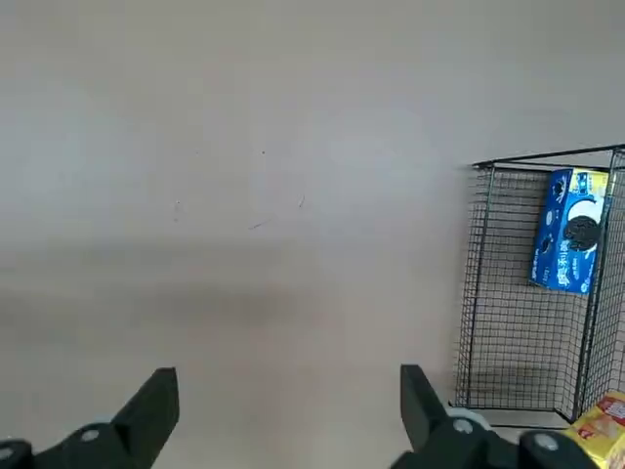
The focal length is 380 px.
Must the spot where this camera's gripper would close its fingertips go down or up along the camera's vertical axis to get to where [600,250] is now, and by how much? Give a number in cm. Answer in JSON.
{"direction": "up", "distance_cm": 3.8}

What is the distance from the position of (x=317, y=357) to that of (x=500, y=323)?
0.988ft

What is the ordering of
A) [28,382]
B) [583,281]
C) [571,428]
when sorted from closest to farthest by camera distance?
[571,428] → [583,281] → [28,382]

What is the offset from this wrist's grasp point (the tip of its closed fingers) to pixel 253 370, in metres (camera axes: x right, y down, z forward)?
(-0.091, 0.166, 0.464)

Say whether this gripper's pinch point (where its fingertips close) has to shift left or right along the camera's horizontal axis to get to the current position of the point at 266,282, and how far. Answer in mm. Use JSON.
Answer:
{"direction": "left", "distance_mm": 68}

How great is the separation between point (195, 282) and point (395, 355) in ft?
1.13

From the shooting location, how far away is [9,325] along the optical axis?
0.61 m

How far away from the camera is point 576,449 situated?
0.289 ft

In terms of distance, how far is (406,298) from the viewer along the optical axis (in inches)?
23.94

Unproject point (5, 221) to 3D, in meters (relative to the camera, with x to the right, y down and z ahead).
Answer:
(-0.487, -0.024, 0.593)

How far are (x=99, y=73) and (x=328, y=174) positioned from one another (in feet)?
1.25

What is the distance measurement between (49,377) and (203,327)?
0.893 ft

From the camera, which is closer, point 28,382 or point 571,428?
point 571,428

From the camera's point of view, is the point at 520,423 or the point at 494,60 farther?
the point at 520,423

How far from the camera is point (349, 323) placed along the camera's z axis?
0.61 metres

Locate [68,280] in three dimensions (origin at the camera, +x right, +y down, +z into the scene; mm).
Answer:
(-393, 72, 602)

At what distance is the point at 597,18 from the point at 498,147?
231 millimetres

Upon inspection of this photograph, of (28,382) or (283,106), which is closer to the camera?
(283,106)

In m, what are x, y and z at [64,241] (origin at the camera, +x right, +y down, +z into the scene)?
(-0.396, 0.009, 0.596)

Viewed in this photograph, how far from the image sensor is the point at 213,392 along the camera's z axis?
0.62 meters

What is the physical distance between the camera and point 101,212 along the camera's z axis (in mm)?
591

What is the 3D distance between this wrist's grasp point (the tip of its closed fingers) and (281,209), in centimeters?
44.8

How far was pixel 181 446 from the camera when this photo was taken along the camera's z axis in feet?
2.08

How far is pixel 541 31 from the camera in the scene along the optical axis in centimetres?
56.2

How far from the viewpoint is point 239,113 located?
57.5 centimetres

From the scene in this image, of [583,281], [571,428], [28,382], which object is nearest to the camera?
[571,428]

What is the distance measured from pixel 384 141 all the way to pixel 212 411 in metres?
0.52
